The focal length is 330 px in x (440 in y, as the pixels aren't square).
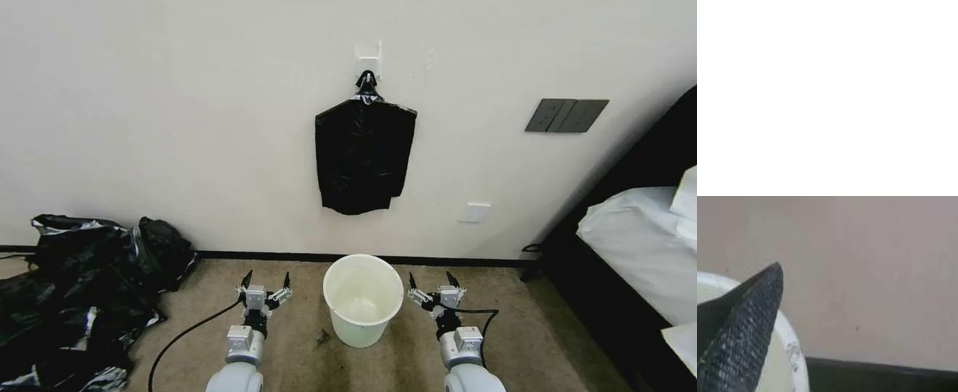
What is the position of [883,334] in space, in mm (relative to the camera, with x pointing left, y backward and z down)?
(-89, -517, 48)

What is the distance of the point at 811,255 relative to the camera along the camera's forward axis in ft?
1.616

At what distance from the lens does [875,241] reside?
457 mm

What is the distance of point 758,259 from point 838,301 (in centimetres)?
12.7

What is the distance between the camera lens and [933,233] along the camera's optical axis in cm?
43.1

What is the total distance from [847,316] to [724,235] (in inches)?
7.88

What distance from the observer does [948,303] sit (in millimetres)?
468

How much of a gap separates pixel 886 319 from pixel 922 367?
89 mm

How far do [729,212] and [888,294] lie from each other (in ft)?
0.793

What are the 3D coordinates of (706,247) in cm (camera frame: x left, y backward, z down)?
(17.3, -52.5, -5.2)

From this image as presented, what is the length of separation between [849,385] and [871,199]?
24.2 cm

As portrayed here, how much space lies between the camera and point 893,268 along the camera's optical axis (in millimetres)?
466

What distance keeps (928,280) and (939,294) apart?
0.024 meters

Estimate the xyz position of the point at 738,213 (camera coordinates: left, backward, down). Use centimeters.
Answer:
(12.1, -48.9, -8.6)

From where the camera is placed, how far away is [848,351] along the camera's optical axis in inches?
21.39

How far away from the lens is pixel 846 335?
1.752ft

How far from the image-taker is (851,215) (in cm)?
45.2

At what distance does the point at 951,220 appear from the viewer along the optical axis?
16.46 inches
